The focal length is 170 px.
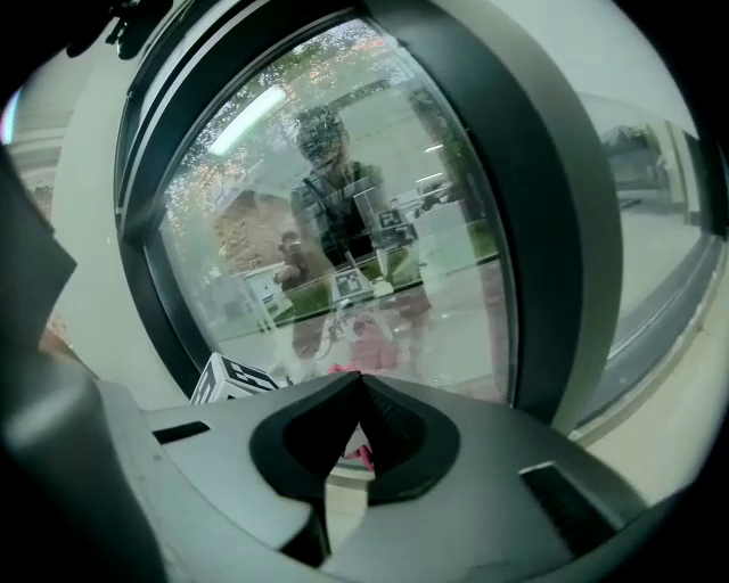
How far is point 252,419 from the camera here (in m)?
0.048
